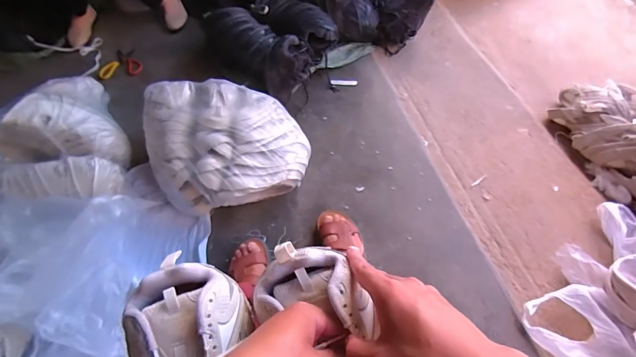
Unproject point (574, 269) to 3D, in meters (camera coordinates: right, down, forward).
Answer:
(0.599, 0.211, 0.836)

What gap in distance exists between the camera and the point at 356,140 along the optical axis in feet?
3.591

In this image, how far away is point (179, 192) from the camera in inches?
35.87

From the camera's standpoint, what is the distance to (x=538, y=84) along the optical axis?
1187mm

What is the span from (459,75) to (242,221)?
867mm

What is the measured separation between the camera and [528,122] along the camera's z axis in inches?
43.42

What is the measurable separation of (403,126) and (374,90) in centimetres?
17.4

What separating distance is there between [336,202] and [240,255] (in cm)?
28.9

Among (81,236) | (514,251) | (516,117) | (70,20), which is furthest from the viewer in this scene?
(70,20)

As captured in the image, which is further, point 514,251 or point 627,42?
point 627,42

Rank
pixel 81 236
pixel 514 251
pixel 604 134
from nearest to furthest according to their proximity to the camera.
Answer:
pixel 81 236
pixel 514 251
pixel 604 134

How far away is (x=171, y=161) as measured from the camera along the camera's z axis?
35.89 inches

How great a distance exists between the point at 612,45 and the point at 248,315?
1.621 meters

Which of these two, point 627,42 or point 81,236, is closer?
point 81,236

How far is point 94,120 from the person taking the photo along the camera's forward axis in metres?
1.012

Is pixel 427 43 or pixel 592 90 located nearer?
pixel 592 90

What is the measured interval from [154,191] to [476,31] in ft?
4.220

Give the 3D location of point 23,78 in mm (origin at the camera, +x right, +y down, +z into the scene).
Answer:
(-1033, -353, 1274)

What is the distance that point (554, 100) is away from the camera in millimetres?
1147

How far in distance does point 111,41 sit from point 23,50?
275mm

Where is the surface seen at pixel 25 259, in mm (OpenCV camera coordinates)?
(-623, 173, 780)

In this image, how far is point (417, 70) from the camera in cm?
123.2

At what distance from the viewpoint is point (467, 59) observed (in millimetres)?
1256
